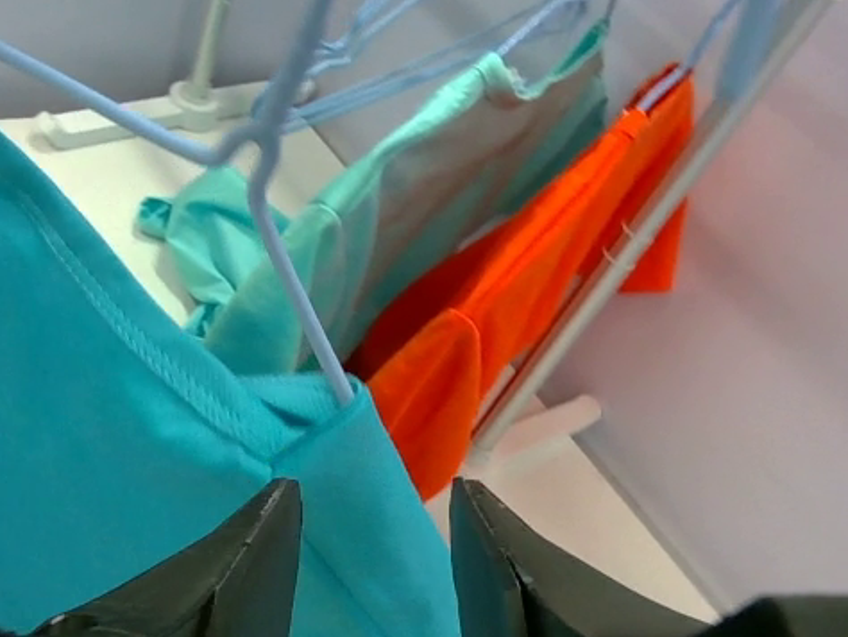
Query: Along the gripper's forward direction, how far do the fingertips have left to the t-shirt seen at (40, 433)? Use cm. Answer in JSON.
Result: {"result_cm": 5.0}
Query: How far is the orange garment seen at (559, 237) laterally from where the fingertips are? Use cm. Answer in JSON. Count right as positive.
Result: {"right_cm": 9.1}
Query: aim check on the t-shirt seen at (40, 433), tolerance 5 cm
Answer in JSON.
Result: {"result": false}
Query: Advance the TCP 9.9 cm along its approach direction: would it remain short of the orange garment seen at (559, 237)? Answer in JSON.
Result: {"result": true}
